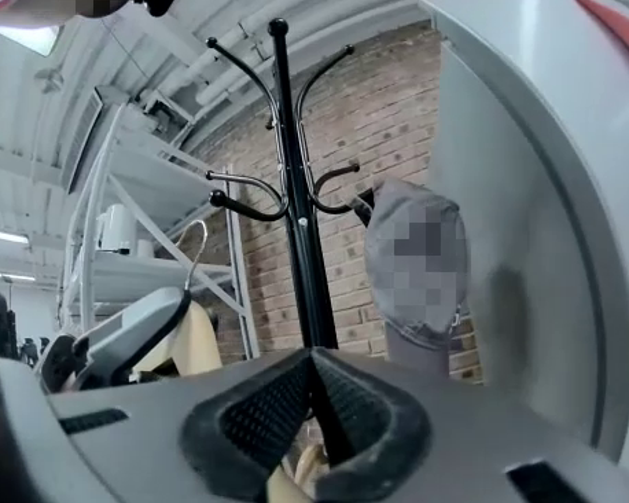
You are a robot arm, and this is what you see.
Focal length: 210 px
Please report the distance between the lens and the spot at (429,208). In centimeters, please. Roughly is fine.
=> ~19 centimeters
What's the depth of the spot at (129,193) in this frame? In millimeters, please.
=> ~789 millimeters
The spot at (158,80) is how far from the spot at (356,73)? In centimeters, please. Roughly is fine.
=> ~143 centimeters
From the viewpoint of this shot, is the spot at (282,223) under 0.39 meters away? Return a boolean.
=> False
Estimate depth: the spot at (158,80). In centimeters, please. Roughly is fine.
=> ~106 centimeters
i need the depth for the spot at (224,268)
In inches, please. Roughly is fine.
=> ~34 inches
